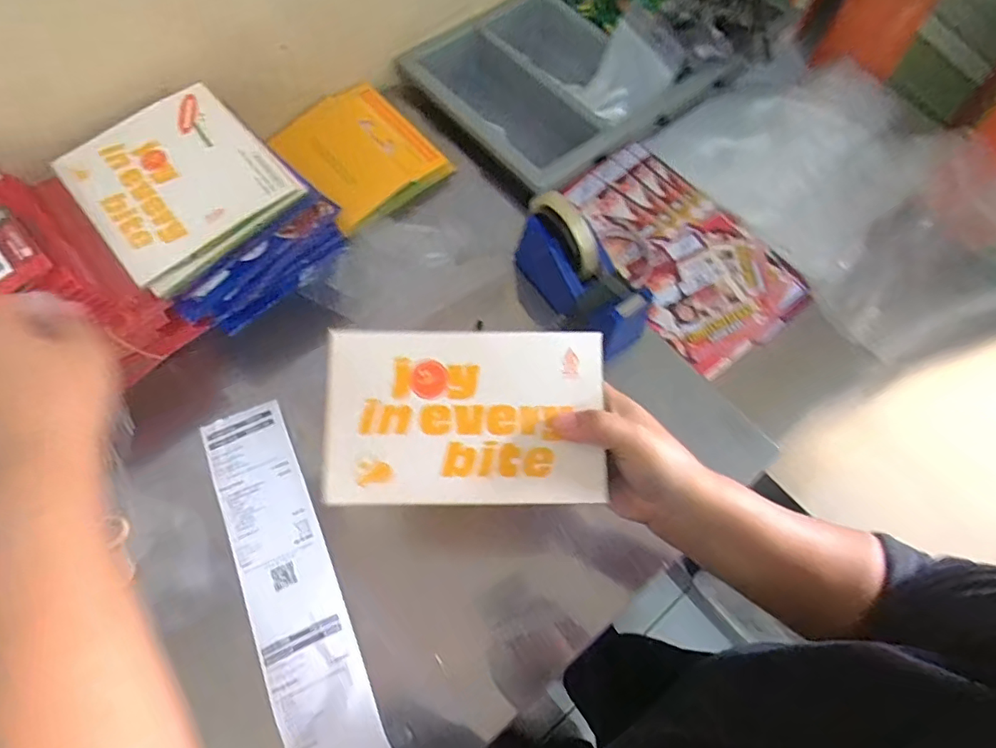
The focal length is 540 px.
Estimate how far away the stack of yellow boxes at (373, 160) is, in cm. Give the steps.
Edges: (316, 103), (402, 206)
True size ≈ 16.3 cm
Size in pixels = √((402 − 316)² + (206 − 103)²) = 134 px
Distance = focal length × true size ÷ size in pixels = 540 × 16.3 ÷ 134 = 65.7 cm
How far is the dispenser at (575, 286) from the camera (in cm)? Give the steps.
Edges: (530, 205), (642, 335)
True size ≈ 17.7 cm
Size in pixels = √((642 − 530)² + (335 − 205)²) = 172 px
Distance = focal length × true size ÷ size in pixels = 540 × 17.7 ÷ 172 = 55.6 cm
